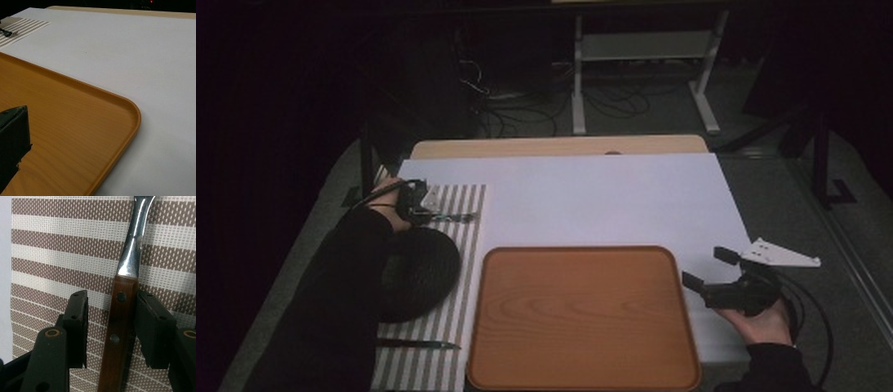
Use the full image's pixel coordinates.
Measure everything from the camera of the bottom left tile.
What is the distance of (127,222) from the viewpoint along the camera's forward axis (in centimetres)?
10.4

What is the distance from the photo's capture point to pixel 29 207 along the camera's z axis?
134 mm

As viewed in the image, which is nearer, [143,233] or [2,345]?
[143,233]

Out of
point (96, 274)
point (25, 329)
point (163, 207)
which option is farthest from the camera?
point (25, 329)

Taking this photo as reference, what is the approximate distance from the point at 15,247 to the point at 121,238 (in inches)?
3.70

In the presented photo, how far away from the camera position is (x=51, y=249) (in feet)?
0.436

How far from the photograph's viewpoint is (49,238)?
0.431 feet

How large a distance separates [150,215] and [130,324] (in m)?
0.060

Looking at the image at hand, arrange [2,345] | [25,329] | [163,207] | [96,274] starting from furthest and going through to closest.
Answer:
1. [2,345]
2. [25,329]
3. [96,274]
4. [163,207]

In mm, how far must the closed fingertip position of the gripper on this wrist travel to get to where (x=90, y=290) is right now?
20

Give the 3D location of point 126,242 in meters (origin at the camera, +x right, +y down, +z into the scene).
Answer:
(0.016, -0.029, 0.101)

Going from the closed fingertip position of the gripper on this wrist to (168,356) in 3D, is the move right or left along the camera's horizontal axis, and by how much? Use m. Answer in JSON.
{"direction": "right", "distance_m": 0.021}

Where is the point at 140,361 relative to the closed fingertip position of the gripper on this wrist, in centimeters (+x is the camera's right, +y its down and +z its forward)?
(2.0, 3.7, 0.4)

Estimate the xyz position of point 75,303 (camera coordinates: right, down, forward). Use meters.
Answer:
(-0.011, 0.005, 0.087)

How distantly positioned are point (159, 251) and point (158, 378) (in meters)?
0.080

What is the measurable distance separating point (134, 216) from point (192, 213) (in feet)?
0.094

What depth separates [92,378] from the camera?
0.459 feet

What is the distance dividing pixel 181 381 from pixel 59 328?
1.98 inches

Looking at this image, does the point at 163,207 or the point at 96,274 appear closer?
the point at 163,207

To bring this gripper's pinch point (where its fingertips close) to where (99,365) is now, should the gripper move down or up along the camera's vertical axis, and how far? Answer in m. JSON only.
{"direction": "down", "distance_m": 0.046}

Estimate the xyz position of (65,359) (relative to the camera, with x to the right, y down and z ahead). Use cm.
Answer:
(-1.0, 2.1, 5.7)

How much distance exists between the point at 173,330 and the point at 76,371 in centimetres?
10.3

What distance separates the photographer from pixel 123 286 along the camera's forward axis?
0.284 ft

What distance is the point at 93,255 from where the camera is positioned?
0.118 m

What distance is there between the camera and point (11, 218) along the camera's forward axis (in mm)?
145

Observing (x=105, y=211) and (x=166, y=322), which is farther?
(x=105, y=211)

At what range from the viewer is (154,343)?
0.071 metres
